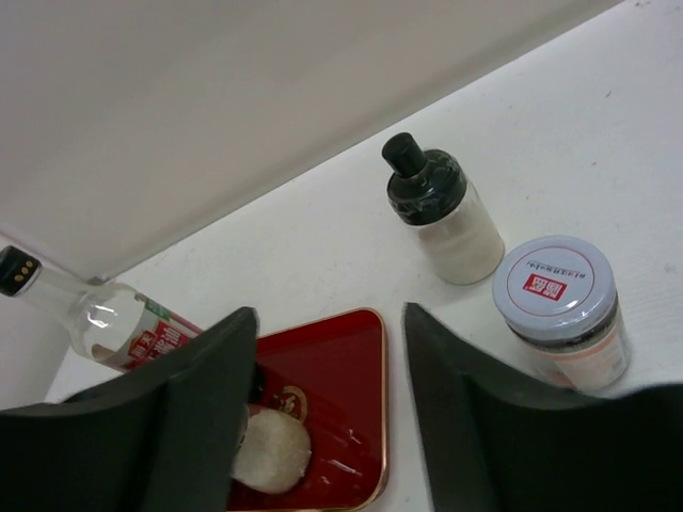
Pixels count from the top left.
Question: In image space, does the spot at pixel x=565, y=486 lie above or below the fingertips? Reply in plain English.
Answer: In the photo, the spot at pixel x=565, y=486 is below the fingertips.

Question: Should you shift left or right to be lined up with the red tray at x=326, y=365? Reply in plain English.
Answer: Relative to my fingers, the red tray at x=326, y=365 is on my left.

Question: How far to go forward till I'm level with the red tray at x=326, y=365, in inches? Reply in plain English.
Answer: Along the tool axis, the red tray at x=326, y=365 sits beyond the tool tip by 4 in.

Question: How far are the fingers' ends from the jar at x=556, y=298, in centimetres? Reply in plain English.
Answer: The distance separating the jar at x=556, y=298 from the fingertips is 14 cm.

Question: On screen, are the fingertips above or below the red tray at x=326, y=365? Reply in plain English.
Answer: In the picture, the fingertips are above the red tray at x=326, y=365.

